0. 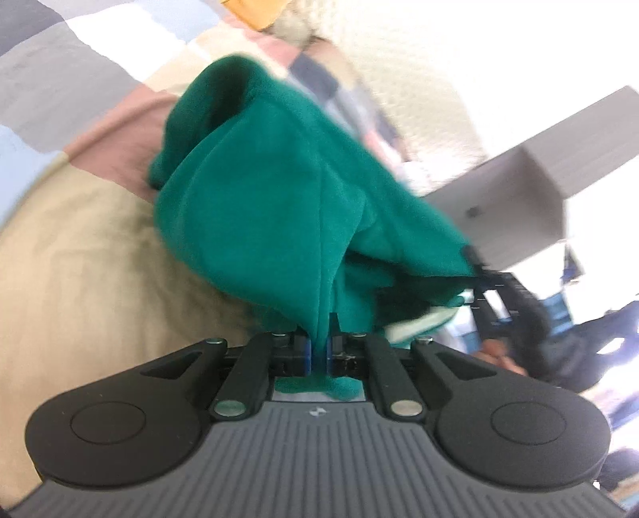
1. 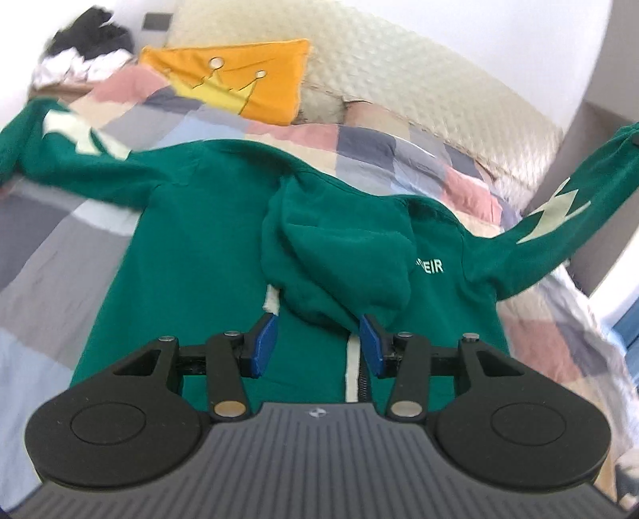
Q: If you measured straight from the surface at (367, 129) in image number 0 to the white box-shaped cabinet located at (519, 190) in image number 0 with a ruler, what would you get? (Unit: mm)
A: The distance is about 1269 mm.
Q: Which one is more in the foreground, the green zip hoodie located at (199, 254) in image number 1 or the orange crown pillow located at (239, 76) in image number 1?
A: The green zip hoodie.
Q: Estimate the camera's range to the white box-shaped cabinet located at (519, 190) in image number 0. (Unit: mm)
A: Its depth is about 1567 mm.
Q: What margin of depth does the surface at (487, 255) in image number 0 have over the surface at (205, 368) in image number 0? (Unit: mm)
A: It's 1497 mm farther away.
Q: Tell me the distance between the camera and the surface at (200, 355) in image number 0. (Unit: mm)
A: About 86 mm.
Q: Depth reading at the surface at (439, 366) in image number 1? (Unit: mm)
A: Maybe 94 mm.
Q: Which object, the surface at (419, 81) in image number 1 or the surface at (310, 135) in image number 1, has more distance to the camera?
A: That's the surface at (419, 81) in image number 1.
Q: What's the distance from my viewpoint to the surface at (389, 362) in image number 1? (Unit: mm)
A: About 101 mm from the camera.
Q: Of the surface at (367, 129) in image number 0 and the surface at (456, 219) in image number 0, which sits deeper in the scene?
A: The surface at (456, 219) in image number 0 is more distant.
